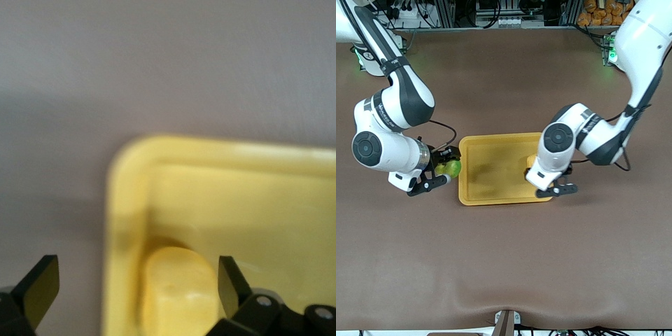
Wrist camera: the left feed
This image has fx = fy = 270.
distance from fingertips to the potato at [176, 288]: 6 centimetres
